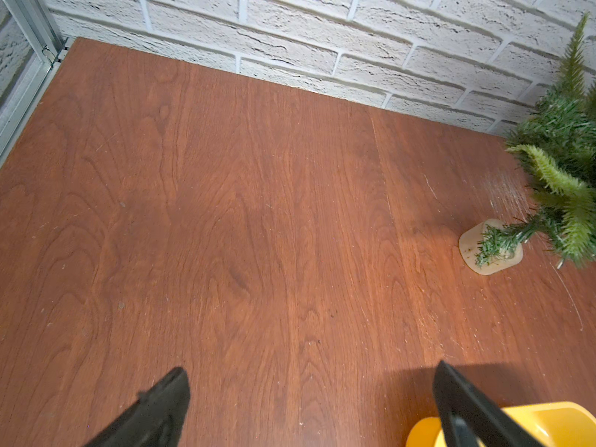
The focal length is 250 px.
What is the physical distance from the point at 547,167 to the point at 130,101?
52.5cm

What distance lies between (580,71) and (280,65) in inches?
16.96

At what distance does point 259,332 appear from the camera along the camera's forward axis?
288 millimetres

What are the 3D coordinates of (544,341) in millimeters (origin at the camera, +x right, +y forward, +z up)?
(387, 364, -174)

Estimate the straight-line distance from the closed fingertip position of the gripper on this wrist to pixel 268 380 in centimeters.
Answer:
20.9

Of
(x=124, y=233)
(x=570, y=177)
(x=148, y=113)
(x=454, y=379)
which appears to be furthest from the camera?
(x=148, y=113)

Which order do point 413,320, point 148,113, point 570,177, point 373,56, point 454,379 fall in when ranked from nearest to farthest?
point 454,379, point 570,177, point 413,320, point 148,113, point 373,56

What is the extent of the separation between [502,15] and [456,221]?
13.85 inches

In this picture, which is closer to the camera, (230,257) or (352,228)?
(230,257)

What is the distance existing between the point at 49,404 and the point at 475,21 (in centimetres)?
75.3

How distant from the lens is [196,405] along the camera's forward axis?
9.76 inches

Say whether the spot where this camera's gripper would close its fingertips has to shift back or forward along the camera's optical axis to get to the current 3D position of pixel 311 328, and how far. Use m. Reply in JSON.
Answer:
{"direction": "forward", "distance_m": 0.208}

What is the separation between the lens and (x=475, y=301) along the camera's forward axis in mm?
368

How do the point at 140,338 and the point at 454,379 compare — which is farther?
the point at 140,338

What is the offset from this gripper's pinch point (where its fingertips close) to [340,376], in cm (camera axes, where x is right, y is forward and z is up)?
(4.4, 19.1, -11.4)

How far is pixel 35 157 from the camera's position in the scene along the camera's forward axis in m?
0.33

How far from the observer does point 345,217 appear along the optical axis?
0.38m

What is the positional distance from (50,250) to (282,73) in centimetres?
43.5

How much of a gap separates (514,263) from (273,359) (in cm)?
37.4

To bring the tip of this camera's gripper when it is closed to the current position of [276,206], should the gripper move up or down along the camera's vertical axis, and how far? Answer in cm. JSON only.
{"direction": "up", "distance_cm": 7.6}

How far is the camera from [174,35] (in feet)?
1.47

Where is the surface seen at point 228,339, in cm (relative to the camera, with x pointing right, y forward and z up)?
(-7.5, 27.9, -12.0)

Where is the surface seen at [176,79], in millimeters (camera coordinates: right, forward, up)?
(-198, 432, 220)

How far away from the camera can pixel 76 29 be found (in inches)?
17.17

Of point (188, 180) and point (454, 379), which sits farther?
point (188, 180)

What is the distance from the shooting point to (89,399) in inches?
9.27

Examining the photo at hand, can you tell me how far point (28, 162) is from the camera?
322 millimetres
